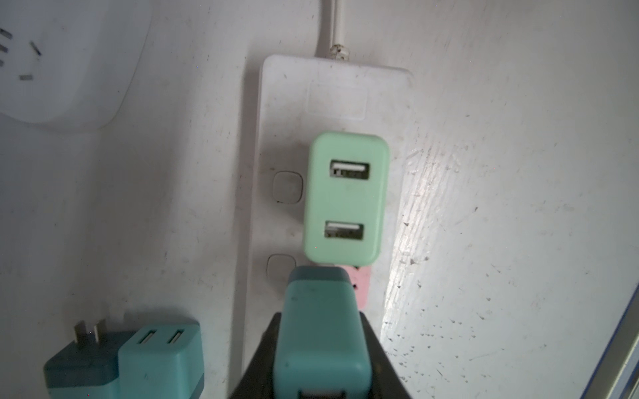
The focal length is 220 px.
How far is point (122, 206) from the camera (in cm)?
14.6
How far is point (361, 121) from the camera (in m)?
0.111
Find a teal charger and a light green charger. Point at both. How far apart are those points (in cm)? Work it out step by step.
Teal charger: pixel (322, 360), depth ≈ 5.8 cm
Light green charger: pixel (349, 158), depth ≈ 7.0 cm
Difference in the image plane ≈ 5.1 cm
Depth difference = 7.0 - 5.8 = 1.2 cm
Straight-line distance = √(difference in the image plane² + depth difference²) = √(5.1² + 1.2²) = 5.2 cm
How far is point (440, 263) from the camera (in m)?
0.154
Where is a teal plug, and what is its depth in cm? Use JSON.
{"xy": [160, 358], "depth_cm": 13.2}
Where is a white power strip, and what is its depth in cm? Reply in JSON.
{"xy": [318, 94], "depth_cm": 10.9}
